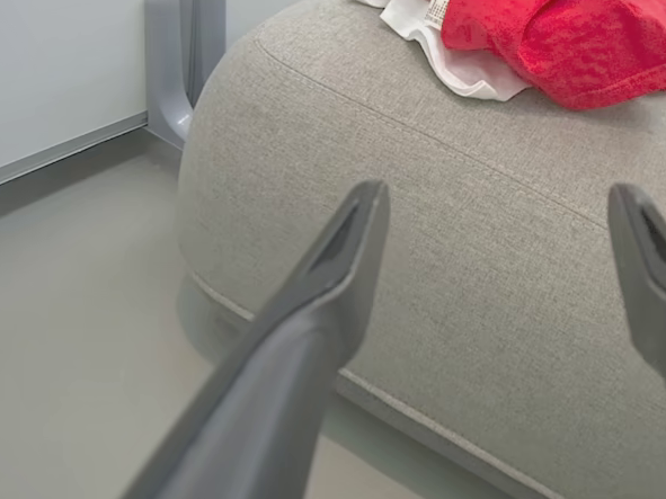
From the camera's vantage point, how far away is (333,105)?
0.373 metres

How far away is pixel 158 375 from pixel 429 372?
0.929 feet

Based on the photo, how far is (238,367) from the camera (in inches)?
3.05

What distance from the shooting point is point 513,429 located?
1.299 feet

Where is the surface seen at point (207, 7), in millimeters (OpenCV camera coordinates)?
(-150, -293, 688)

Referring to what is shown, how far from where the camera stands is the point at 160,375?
0.582 m

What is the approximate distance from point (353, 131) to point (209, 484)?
12.56 inches

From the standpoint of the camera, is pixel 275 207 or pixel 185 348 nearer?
pixel 275 207

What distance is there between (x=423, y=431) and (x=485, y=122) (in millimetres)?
266

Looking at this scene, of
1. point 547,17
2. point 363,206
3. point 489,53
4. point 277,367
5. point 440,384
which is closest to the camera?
point 277,367

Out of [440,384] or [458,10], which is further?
[440,384]

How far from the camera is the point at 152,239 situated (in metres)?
0.694

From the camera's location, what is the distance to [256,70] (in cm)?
40.2

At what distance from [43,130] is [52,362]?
236 millimetres

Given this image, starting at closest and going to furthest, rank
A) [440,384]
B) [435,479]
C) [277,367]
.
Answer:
[277,367] < [440,384] < [435,479]

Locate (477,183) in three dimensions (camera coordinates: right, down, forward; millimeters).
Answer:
(90, -41, 337)

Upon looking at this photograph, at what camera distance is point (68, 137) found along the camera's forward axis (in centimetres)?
67.1

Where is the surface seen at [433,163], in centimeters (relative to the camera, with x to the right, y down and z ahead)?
(6.3, -5.4, 34.7)

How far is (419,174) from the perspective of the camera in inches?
13.80

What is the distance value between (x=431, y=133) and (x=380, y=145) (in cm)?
3.4

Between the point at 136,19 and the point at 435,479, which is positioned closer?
the point at 435,479

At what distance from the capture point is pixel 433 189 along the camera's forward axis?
1.140ft

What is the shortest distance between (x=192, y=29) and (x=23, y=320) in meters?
0.361
